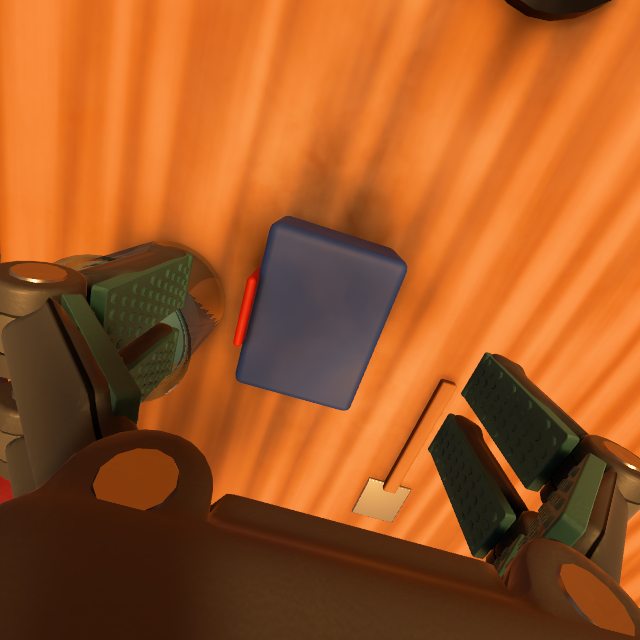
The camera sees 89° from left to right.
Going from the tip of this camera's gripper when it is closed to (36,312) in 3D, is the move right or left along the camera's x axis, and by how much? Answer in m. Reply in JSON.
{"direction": "left", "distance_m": 0.055}

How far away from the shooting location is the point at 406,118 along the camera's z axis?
218mm

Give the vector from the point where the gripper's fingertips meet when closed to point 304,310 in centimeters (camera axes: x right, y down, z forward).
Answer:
(-1.2, -2.3, 8.5)

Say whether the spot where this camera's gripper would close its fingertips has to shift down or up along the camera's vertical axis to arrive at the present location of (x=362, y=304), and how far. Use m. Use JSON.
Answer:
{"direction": "up", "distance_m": 0.026}

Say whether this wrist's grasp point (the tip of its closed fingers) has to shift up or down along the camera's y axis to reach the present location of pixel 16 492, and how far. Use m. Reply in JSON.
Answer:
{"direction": "down", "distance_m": 0.018}

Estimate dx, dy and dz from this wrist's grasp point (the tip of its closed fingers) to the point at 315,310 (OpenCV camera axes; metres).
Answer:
(-0.004, -0.023, 0.085)

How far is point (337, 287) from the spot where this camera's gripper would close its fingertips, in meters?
0.087

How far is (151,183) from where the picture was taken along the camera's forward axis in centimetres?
23.9

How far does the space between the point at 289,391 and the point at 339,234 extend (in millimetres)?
118

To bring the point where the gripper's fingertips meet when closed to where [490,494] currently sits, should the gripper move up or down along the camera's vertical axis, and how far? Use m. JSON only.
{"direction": "down", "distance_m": 0.037}

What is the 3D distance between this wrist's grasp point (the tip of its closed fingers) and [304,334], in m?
0.093

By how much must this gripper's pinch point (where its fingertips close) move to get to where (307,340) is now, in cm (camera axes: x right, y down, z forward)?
(-1.0, -0.2, 9.4)

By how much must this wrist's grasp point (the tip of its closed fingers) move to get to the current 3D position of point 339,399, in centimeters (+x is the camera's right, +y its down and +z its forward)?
(1.3, 4.2, 11.1)

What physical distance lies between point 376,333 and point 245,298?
88mm

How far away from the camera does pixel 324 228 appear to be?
0.759ft

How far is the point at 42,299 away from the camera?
6.2 cm

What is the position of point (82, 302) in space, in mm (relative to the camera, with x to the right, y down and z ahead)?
(-47, -3, 64)

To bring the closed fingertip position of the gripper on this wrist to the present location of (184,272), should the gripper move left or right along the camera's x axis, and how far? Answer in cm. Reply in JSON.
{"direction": "left", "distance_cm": 4.7}

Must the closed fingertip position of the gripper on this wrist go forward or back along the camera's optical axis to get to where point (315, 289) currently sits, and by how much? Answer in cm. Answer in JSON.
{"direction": "forward", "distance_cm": 8.0}

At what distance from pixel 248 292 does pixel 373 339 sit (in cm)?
8.8
